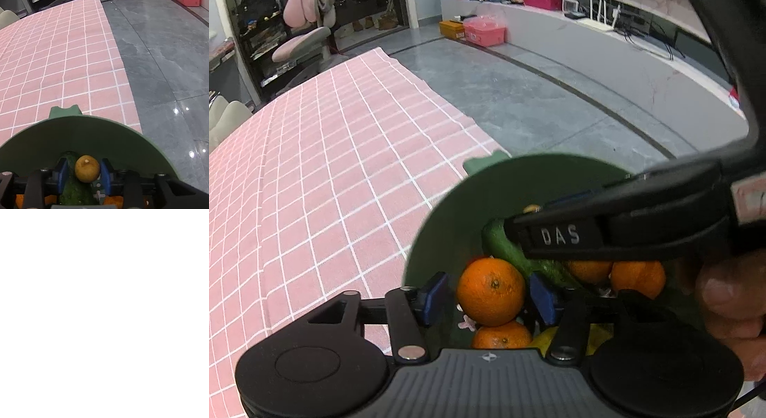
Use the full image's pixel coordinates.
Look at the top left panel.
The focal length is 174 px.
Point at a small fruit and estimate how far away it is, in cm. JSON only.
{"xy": [86, 169], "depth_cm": 13.9}
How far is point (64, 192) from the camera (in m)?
0.157
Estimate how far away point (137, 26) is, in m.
1.122
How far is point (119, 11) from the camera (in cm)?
136.2
